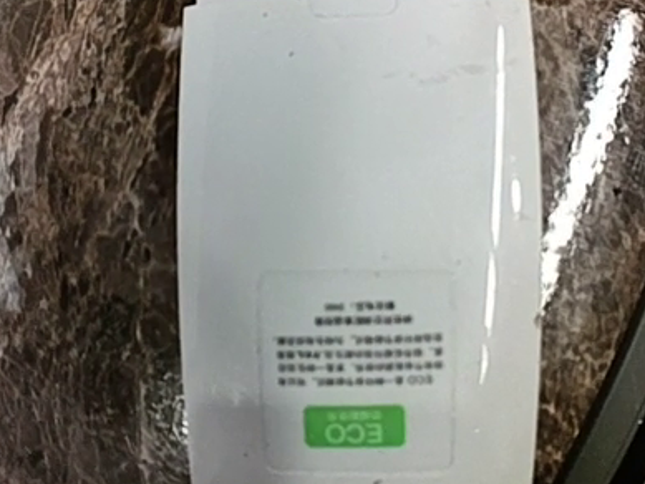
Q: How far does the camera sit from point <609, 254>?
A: About 9.2 cm.
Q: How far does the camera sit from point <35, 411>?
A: About 10.7 cm.
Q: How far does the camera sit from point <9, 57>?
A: About 10.5 cm.
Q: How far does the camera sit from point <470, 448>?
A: About 7.7 cm.
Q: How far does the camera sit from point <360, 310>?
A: About 7.8 cm.
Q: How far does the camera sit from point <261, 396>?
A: About 8.0 cm.
